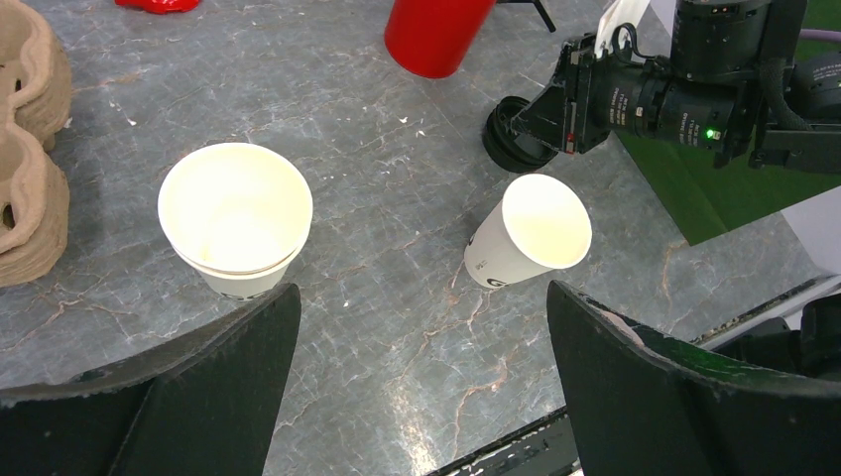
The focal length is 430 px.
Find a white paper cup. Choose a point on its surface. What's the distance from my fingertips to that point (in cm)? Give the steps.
Where the fingertips would meet: pixel (421, 293), depth ≈ 14.9 cm
White paper cup: pixel (533, 237), depth ≈ 36.9 cm
Forward = object depth − fingertip depth = 36.9 − 14.9 = 22.0 cm
Right of the fingertips ≈ 9.3 cm
Down from the fingertips ≈ -2.0 cm
Total distance = √(forward² + right² + down²) = √(22.0² + 9.3² + (-2.0)²) = 24.0 cm
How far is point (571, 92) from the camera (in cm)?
37.1
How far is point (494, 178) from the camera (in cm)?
50.9
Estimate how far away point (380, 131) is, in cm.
47.8
